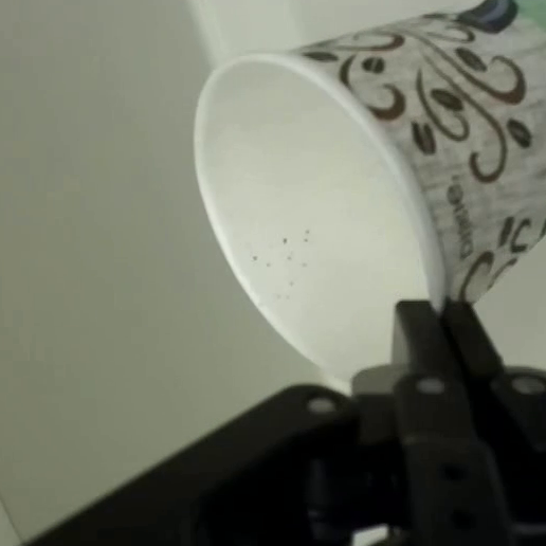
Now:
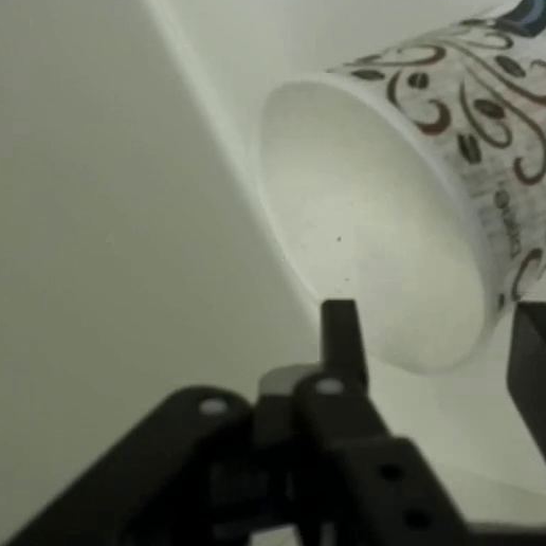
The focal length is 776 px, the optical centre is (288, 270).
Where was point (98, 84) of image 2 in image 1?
[131, 54]
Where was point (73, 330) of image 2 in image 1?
[77, 273]
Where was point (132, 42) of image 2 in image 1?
[168, 21]
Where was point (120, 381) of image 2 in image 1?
[112, 325]
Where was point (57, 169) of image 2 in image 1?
[83, 127]
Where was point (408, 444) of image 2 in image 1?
on the gripper
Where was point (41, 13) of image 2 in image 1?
out of view
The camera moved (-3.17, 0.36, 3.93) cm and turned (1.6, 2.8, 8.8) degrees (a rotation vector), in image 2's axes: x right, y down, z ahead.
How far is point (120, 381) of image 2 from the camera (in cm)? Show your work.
Same point in image 1: (112, 325)
Lens distortion: small
Without the rotation = (112, 325) rotated by (-1.6, -2.8, -8.8) degrees = (84, 377)
Disparity in x = 84 - 120 = -36 px
Pixels from centre = 84 - 288 = -204 px
Depth = (focal length · move right - pixels from centre · move ahead) / disparity = (776 · (-3.17) - (-204) · 3.93) / (-36) = (-2459.92 - (-801.72)) / (-36) = -1658.2 / (-36) = 46.1 cm
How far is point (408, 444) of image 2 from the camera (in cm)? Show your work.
Same point in image 1: it moves with the camera, so can't triangulate
Depth ≈ 10.3 cm
